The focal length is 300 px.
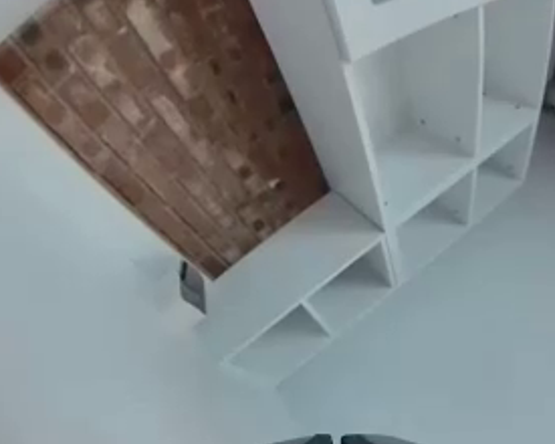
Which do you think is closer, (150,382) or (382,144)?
(150,382)

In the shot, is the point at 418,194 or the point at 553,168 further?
the point at 553,168

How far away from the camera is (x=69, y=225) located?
541mm

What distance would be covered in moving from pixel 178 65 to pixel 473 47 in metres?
0.589

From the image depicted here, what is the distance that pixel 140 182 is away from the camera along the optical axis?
2.317ft

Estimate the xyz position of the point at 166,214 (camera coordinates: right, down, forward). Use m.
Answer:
(-0.281, -0.023, 0.780)

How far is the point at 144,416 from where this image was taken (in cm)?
33.9

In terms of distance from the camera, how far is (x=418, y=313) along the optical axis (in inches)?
34.67

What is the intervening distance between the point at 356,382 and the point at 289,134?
75.0 centimetres

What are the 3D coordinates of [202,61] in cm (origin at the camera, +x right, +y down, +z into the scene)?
(-16.0, -33.6, 63.2)

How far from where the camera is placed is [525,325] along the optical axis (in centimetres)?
73.8

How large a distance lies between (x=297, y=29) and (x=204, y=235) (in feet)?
1.868

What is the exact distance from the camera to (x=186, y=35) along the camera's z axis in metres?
0.590

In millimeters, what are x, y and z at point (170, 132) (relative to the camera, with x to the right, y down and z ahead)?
(-236, -201, 681)

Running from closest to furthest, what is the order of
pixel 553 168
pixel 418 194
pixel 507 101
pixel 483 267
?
1. pixel 418 194
2. pixel 507 101
3. pixel 483 267
4. pixel 553 168

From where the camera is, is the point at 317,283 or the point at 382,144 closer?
the point at 317,283

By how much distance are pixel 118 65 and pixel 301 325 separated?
821mm

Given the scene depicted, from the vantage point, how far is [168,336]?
1.895 feet

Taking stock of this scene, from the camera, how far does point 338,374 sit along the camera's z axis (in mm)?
857

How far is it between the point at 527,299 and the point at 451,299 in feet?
0.896

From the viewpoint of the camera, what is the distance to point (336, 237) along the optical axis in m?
0.751

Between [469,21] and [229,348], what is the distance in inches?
34.02

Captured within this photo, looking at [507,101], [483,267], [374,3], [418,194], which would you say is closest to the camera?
[374,3]
